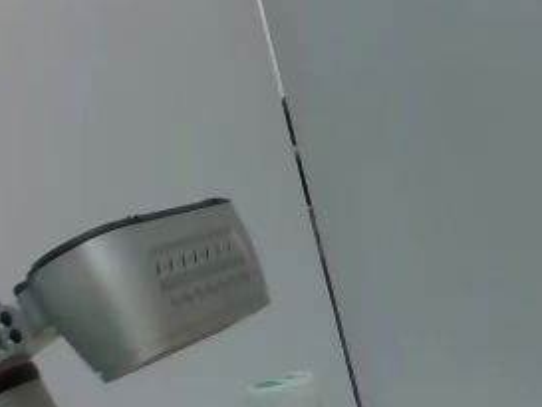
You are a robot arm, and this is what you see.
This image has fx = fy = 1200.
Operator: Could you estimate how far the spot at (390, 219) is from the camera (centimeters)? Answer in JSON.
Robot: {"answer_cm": 96.0}
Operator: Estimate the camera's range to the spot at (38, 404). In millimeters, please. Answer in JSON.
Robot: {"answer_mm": 440}
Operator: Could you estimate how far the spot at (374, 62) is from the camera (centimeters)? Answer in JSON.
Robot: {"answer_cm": 92.9}
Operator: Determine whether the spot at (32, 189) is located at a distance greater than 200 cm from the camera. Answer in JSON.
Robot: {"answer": false}
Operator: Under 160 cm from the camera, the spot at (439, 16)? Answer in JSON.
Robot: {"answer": true}
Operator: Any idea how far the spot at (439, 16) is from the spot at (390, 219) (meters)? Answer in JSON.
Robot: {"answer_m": 0.188}
